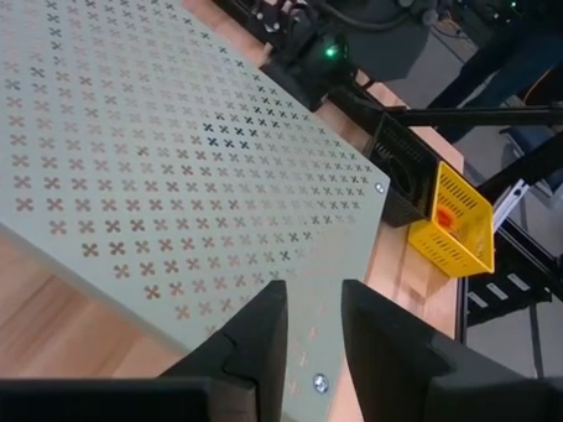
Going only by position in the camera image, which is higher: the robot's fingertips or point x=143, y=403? the robot's fingertips
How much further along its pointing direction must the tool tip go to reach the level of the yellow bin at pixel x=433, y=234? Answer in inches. approximately 15.2in
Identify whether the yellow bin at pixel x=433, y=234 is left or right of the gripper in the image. right
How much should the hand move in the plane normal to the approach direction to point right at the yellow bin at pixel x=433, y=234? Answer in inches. 7.3in right and 5.1in down
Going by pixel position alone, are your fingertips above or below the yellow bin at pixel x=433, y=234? below
